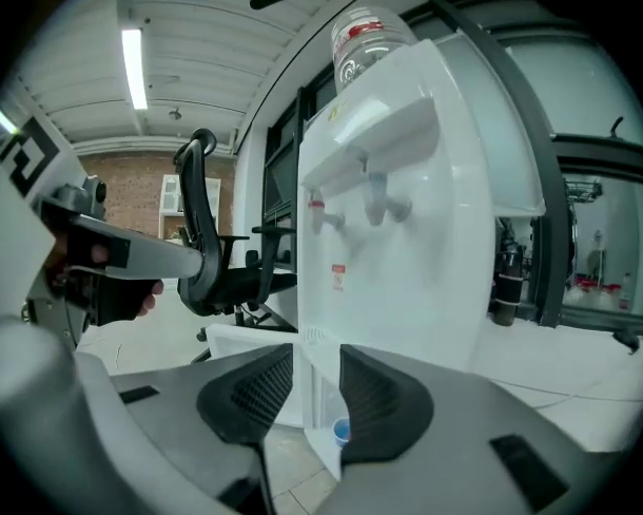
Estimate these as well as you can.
distance from camera to point <359, 233> (cm): 21.2
point <186, 150> range from camera (cm): 44.9
more remote of point <178, 221> and point <320, 378>: point <178, 221>
camera range to point <327, 315> (cm): 27.9
larger camera distance point <239, 178> or point <301, 365>: point <239, 178>
true distance point <359, 233> to point <301, 365> (cm): 32.7
point-to-point distance point <186, 150>–point <178, 221> (cm): 258.2
